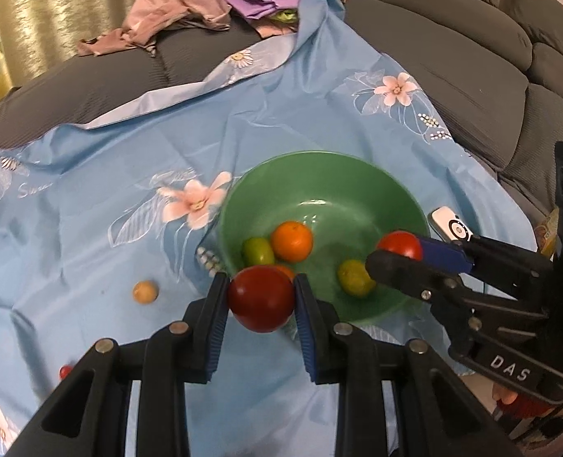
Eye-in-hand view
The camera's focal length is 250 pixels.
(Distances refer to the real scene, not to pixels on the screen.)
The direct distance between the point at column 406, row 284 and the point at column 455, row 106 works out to 653 millimetres.
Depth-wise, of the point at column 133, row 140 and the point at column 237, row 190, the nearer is the point at column 237, row 190.
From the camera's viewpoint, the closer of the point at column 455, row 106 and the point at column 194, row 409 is the point at column 194, row 409.
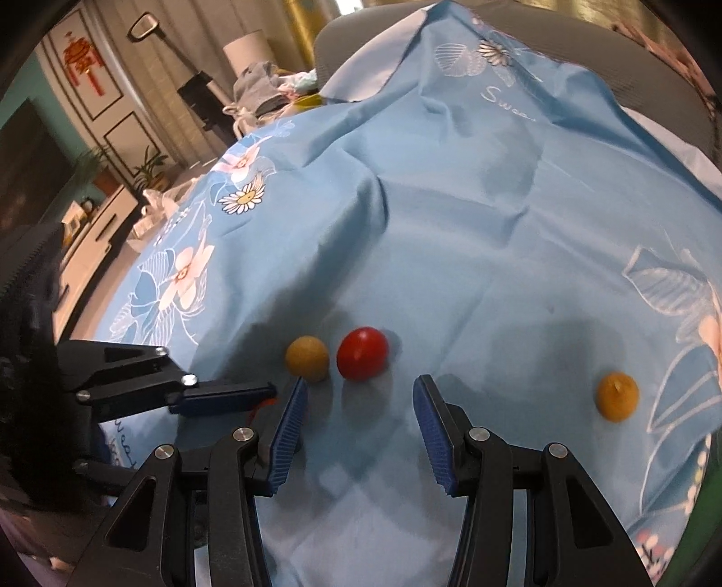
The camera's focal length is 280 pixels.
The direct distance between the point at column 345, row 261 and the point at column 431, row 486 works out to 145 millimetres.
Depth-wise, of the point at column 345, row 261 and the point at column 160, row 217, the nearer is the point at column 345, row 261.
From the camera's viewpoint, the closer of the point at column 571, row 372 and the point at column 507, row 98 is the point at column 571, row 372.
